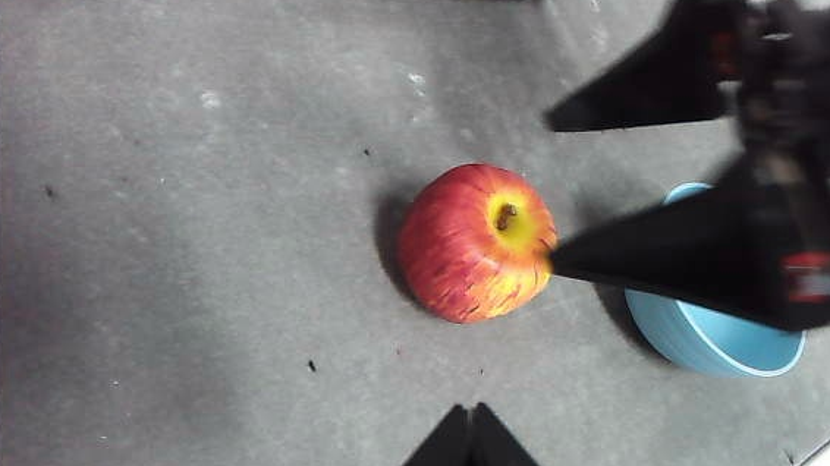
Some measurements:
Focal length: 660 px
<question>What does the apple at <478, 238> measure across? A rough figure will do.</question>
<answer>I'd put it at 74 mm.</answer>
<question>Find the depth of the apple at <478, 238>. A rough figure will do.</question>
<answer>About 296 mm.</answer>
